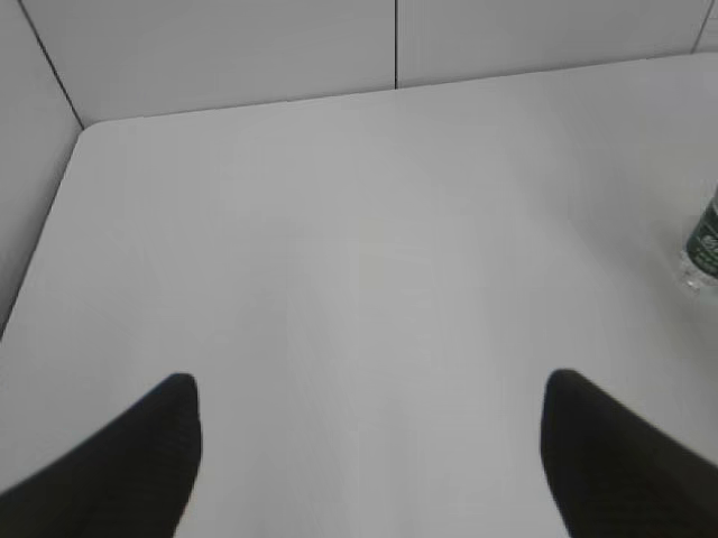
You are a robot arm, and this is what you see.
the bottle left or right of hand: right
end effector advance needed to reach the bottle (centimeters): 32.7
